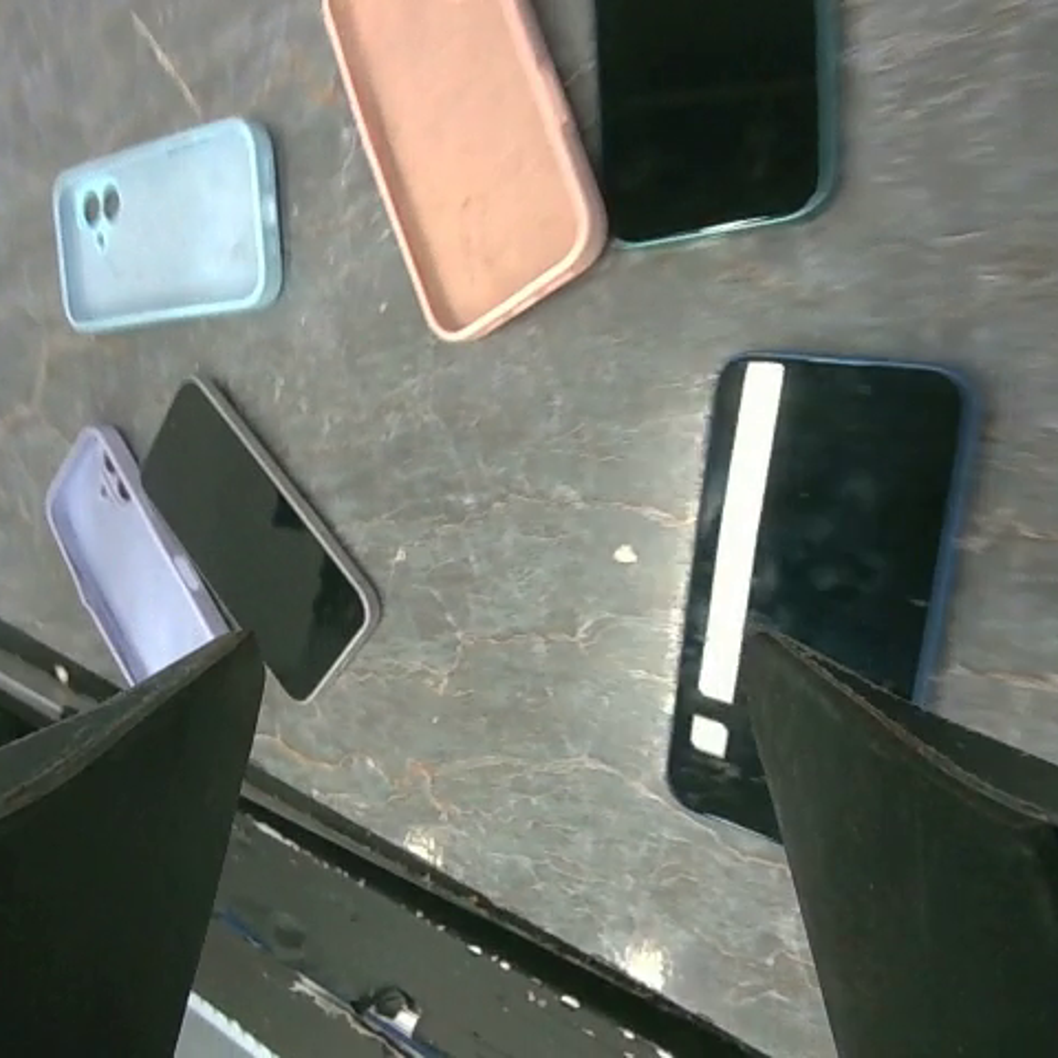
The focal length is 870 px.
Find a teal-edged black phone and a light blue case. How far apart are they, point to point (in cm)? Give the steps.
Teal-edged black phone: pixel (721, 89), depth ≈ 24.8 cm
Light blue case: pixel (168, 221), depth ≈ 39.8 cm
Difference in the image plane ≈ 22.1 cm
Depth difference = 39.8 - 24.8 = 15.0 cm
Total distance = sqrt(difference in the image plane^2 + depth difference^2) = sqrt(22.1^2 + 15.0^2) = 26.7 cm
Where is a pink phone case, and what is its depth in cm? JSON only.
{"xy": [470, 142], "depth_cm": 30.1}
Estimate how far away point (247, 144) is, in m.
0.362
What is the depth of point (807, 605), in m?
0.248
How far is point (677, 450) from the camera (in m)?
0.274
